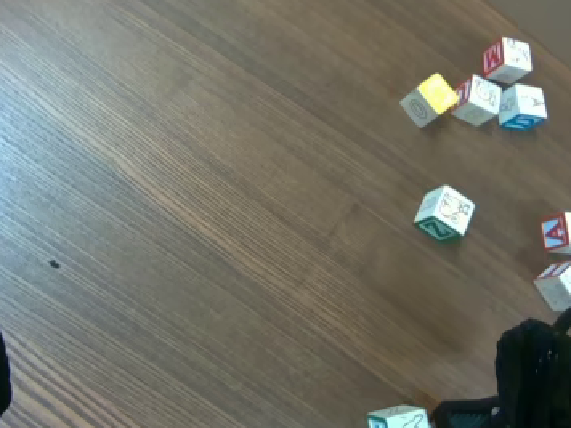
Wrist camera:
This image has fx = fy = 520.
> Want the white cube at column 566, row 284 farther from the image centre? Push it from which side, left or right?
left
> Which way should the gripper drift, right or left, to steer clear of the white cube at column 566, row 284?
left
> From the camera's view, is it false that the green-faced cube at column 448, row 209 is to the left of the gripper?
yes
